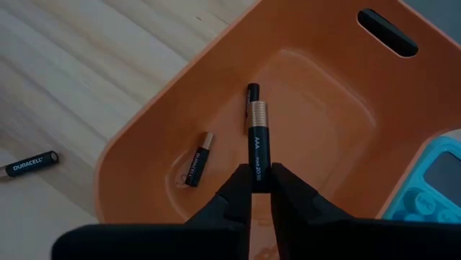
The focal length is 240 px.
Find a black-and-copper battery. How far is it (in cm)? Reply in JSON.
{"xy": [200, 155], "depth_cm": 17.8}
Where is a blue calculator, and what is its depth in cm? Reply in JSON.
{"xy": [426, 201], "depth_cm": 17.4}
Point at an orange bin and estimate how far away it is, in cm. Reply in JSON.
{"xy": [361, 100], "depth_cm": 20.5}
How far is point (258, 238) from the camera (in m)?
0.178
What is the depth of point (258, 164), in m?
0.101
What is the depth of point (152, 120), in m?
0.123
